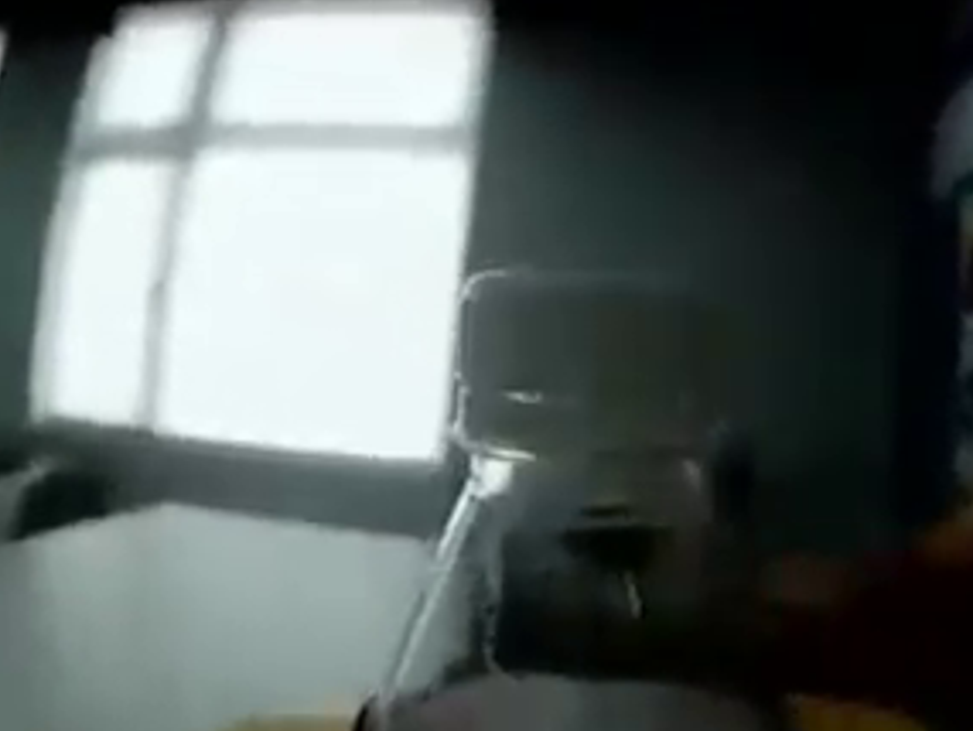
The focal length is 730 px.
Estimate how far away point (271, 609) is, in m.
1.145
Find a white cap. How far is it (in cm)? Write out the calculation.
Pixel: (578, 363)
Opposite edges: (588, 274), (588, 449)
Span in pixels = 449 - 274 = 175 px
True span ≈ 2.1 cm
Distance from the camera = focal length * true span / span in pixels = 730 * 2.1 / 175 = 8.8 cm
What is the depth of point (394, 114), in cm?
246.5
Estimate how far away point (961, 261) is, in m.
2.061
